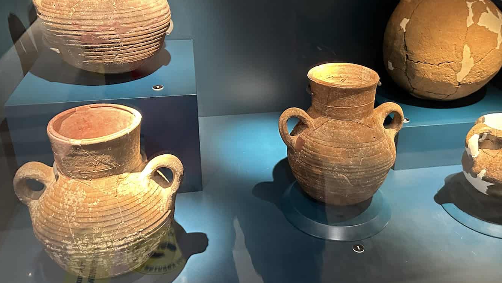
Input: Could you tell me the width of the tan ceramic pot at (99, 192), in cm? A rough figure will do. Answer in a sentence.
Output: I'd put it at 21 centimetres.
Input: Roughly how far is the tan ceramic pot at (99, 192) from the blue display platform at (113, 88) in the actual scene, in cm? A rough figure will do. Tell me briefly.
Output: Roughly 20 centimetres in a straight line.
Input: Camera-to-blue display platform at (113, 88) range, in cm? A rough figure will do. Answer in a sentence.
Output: I'd say 104 centimetres.
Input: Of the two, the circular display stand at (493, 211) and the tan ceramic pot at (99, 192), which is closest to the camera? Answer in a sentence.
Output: The nearer one is the tan ceramic pot.
